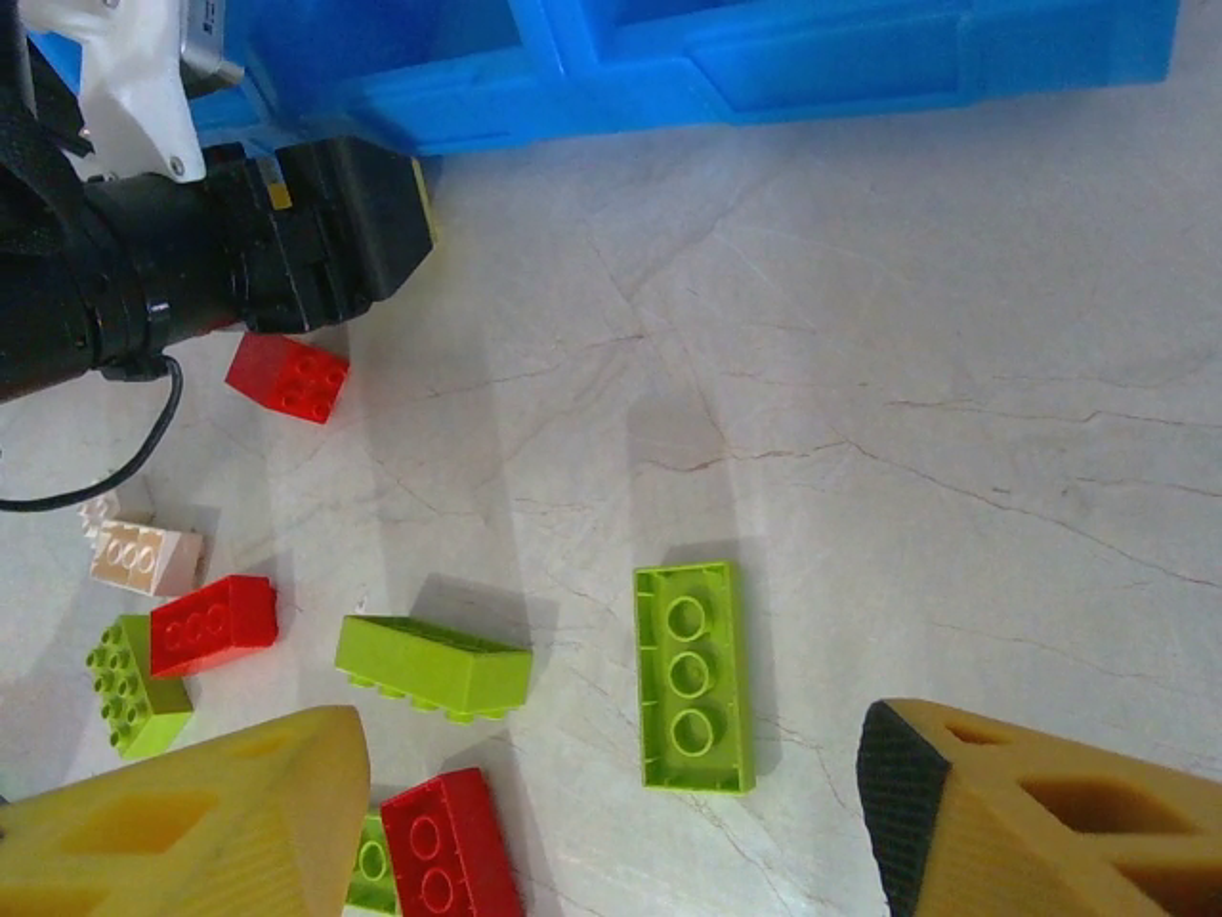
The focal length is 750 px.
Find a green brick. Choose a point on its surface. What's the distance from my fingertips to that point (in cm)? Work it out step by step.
Where the fingertips would meet: pixel (614, 744), depth ≈ 9.3 cm
Green brick: pixel (690, 616), depth ≈ 22.4 cm
Ahead = object depth − fingertip depth = 22.4 − 9.3 = 13.1 cm
Right of the fingertips ≈ 2.5 cm
Down from the fingertips ≈ 1.1 cm
Total distance = √(ahead² + right² + down²) = √(13.1² + 2.5² + 1.1²) = 13.4 cm
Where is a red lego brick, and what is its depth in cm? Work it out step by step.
Location: (443, 831)
Edge pixels: (394, 870), (501, 839)
Apparent size = √((501 − 394)² + (870 − 839)²) = 111 px
Real size ≈ 3.7 cm
Distance = focal length × real size / apparent size = 750 × 3.7 / 111 = 25.0 cm
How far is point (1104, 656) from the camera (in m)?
0.176
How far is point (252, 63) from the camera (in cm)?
29.2
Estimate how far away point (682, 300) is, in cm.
25.7
